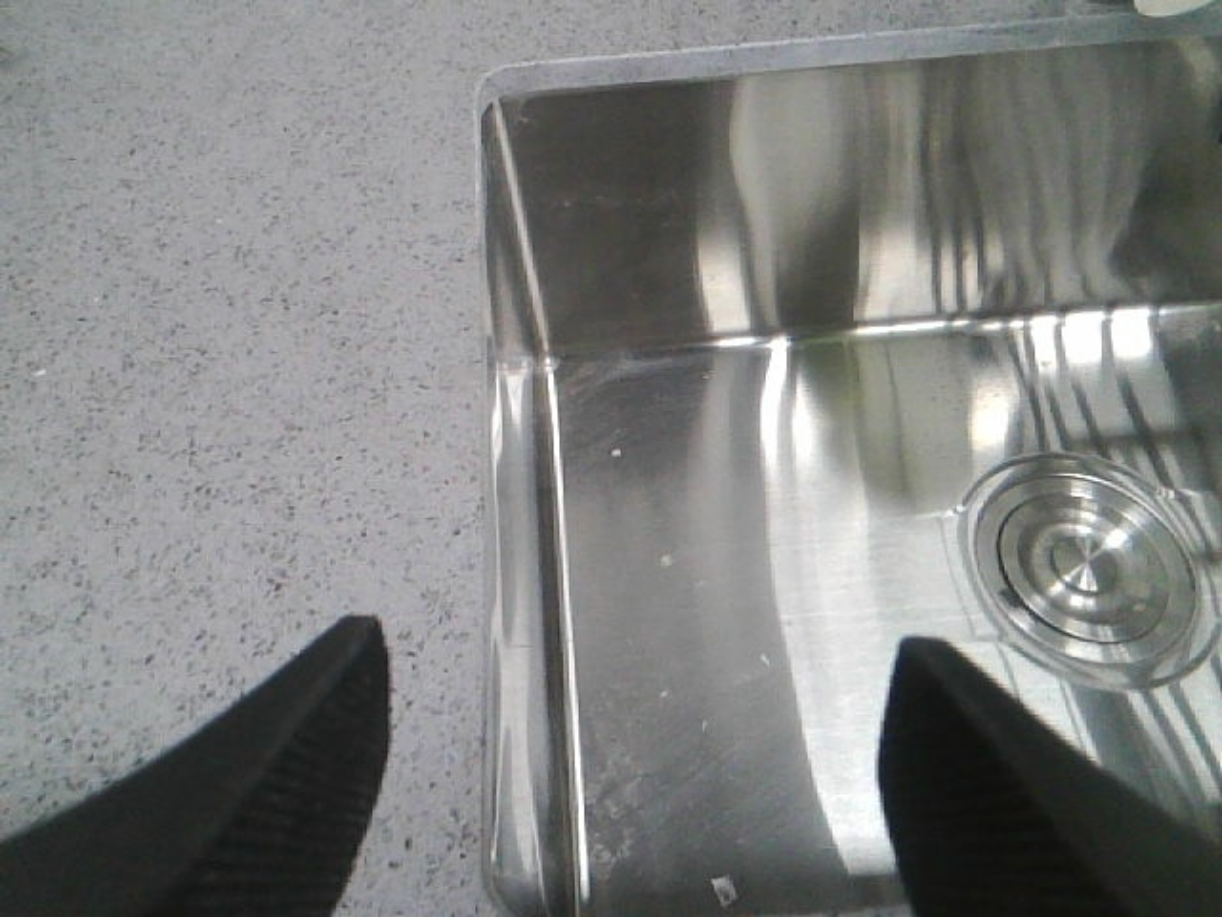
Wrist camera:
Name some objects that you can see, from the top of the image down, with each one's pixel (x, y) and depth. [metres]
stainless steel sink: [808, 360]; 0.561 m
metal sink drain strainer: [1083, 562]; 0.499 m

